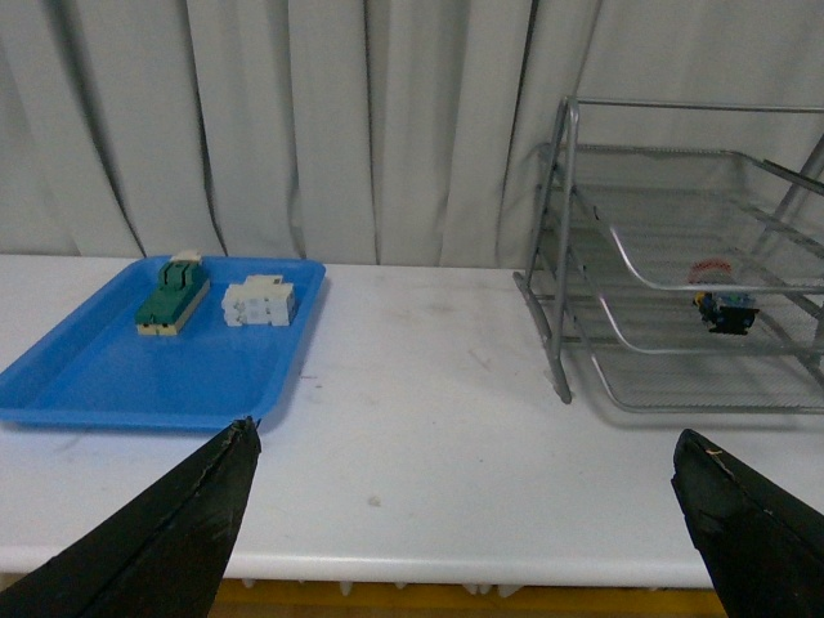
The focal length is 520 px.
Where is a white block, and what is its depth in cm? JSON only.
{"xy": [260, 303], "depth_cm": 61.5}
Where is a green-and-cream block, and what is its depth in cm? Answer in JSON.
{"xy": [171, 294], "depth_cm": 62.8}
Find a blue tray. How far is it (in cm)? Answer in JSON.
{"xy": [117, 374], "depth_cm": 54.6}
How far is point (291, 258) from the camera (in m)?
0.769
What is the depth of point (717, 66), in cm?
61.5
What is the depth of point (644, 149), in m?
0.630
